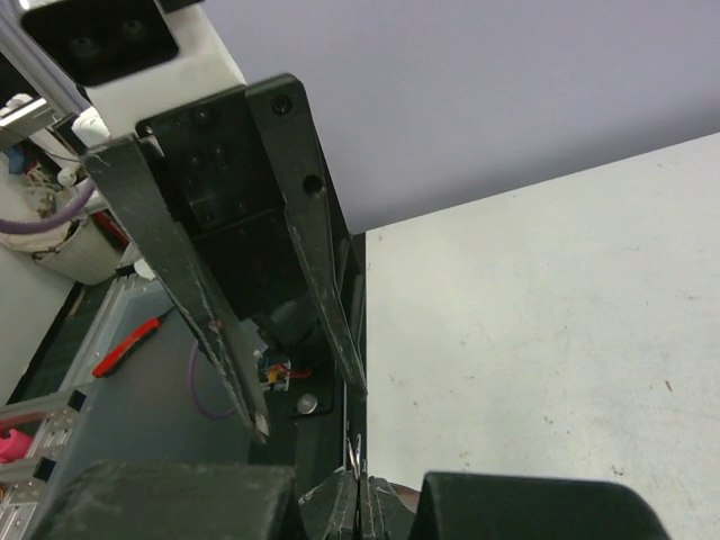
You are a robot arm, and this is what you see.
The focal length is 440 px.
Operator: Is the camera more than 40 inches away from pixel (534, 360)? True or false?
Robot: False.
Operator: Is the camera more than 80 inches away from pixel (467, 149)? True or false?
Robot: False.
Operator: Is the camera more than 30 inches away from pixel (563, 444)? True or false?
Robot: False.
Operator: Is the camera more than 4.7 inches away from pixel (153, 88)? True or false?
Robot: True.
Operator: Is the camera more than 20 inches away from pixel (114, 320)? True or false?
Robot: True.
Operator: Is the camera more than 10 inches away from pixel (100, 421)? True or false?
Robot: True.
